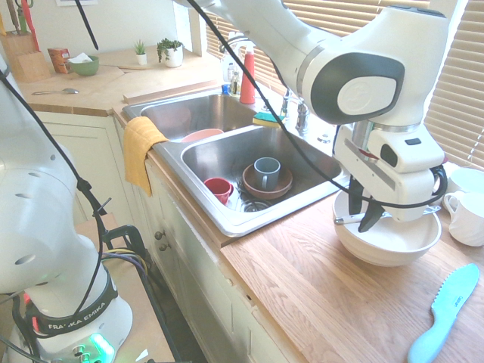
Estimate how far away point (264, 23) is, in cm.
38.3
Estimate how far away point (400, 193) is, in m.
0.394
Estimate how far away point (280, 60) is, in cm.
42.1
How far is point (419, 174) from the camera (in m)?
0.379
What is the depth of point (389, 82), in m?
0.329
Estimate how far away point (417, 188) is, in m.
0.380
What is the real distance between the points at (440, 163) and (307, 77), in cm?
20.4
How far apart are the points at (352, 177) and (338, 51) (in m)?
0.259
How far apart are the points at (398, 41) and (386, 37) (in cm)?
1.4
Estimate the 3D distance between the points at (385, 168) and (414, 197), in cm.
5.9
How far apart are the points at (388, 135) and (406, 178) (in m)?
0.060
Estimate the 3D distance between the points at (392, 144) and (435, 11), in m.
0.149
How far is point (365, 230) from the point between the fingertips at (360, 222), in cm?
3.2
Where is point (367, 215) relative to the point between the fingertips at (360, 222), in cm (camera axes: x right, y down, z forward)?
-0.7, -2.0, -4.9
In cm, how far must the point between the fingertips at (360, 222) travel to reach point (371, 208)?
7.2
